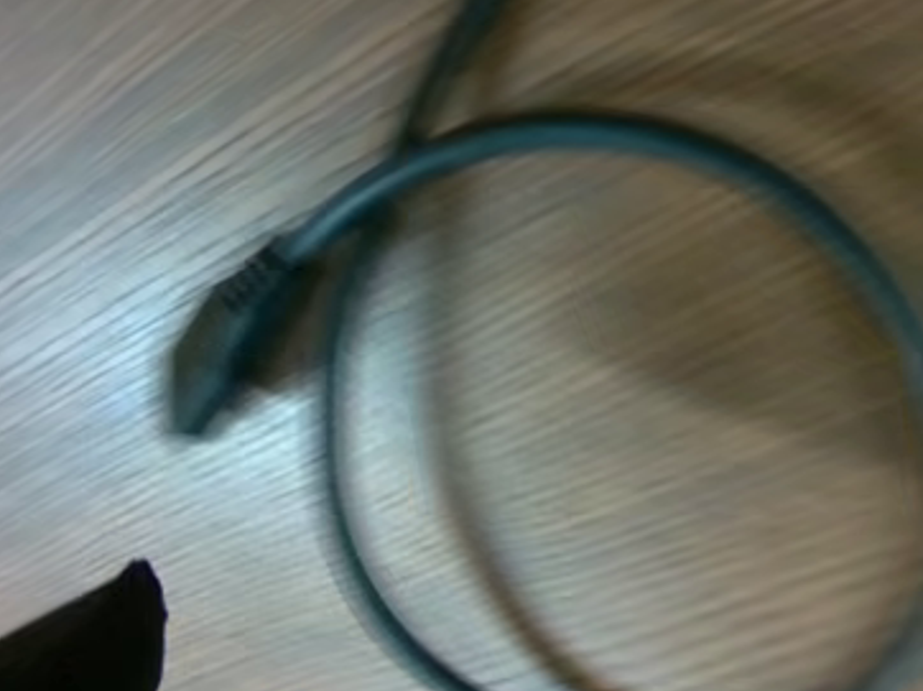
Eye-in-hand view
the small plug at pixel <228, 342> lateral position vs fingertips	Left by 6.3cm.
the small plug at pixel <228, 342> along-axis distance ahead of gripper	6.7cm.
